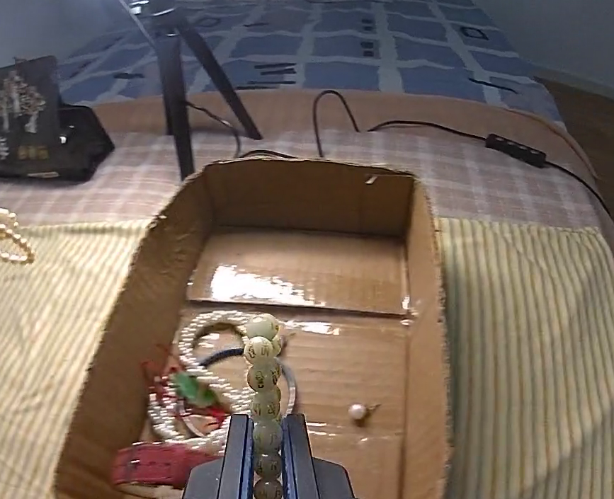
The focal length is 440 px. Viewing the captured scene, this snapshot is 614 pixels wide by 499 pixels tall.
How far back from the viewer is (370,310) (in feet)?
0.923

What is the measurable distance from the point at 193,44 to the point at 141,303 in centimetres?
25.8

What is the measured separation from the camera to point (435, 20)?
87.2 cm

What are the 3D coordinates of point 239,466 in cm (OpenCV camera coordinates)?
(-1.5, 4.7, 8.6)

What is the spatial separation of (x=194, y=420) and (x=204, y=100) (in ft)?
1.400

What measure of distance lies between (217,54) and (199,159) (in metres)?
0.372

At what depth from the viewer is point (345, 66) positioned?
0.633 metres

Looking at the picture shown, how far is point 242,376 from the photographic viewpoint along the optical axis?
0.254 metres

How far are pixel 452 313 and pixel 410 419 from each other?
87 millimetres

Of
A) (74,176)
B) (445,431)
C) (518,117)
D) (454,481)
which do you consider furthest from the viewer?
(518,117)

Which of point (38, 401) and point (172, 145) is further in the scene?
point (172, 145)

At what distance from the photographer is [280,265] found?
0.313 metres

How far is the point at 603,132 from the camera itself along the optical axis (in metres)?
1.175

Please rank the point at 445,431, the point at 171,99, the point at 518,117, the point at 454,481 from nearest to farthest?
the point at 445,431, the point at 454,481, the point at 171,99, the point at 518,117

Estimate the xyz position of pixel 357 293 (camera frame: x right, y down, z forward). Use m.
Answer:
(0.034, 0.029, 0.292)

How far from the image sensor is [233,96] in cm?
42.6

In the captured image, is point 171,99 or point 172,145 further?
point 172,145

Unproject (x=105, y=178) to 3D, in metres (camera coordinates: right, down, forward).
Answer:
(-0.211, -0.081, 0.425)

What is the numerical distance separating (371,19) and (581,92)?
109.6cm

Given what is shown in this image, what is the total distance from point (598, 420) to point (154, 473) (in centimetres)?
26.2

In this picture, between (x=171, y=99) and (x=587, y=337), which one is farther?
(x=171, y=99)

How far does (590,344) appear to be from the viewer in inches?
10.17

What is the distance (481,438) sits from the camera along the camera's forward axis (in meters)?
0.221
